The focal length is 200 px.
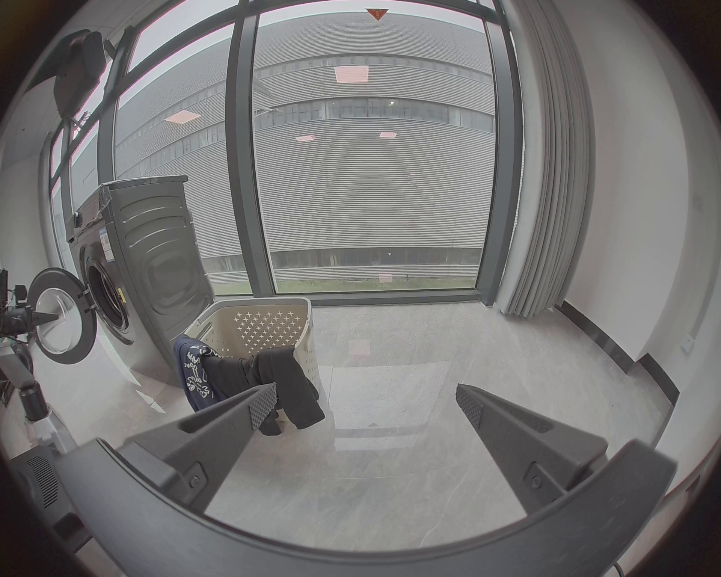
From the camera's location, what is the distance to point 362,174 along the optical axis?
0.977 m

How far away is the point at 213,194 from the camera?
37.35 inches

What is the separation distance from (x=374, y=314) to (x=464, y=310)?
1.905 ft

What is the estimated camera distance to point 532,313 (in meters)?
0.968

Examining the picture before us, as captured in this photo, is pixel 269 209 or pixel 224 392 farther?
pixel 269 209

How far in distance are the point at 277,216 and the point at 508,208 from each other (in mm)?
1338

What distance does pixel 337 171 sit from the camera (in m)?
0.968

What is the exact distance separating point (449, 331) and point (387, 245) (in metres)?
0.611

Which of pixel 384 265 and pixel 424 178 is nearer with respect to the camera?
pixel 424 178

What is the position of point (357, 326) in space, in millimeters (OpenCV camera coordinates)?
(-19, 207, 1058)

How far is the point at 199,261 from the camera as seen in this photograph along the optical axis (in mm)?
733

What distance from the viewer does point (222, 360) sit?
40.5 cm

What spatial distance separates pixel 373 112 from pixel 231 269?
4.267ft

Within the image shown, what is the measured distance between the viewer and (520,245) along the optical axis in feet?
2.934

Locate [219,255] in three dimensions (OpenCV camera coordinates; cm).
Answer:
(-95.8, -22.1, 113.4)

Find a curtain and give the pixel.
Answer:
(540, 165)

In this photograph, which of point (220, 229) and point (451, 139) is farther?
point (220, 229)

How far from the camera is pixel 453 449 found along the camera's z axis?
0.461 meters
